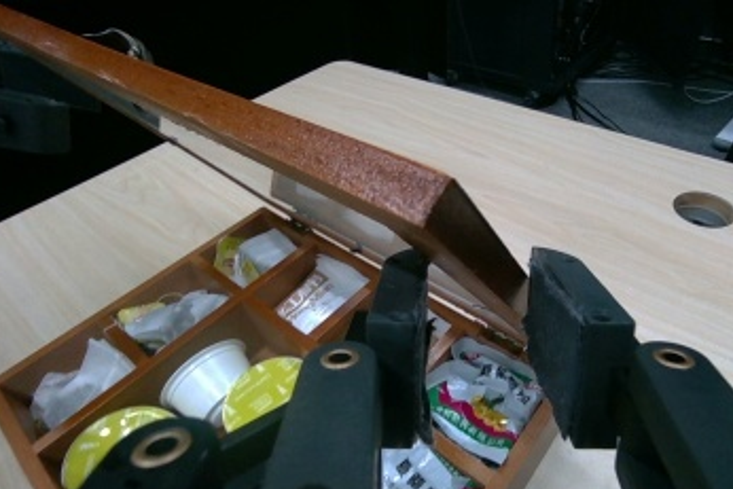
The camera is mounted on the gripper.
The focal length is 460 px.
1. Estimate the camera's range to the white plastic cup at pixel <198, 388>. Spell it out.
Twenty-five centimetres
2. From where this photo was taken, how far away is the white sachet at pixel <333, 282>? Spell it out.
Thirty-one centimetres
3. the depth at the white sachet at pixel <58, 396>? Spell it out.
Twenty-six centimetres
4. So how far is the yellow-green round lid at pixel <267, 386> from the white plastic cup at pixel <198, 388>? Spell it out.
Four centimetres
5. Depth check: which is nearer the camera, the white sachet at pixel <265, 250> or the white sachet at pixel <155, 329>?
The white sachet at pixel <155, 329>
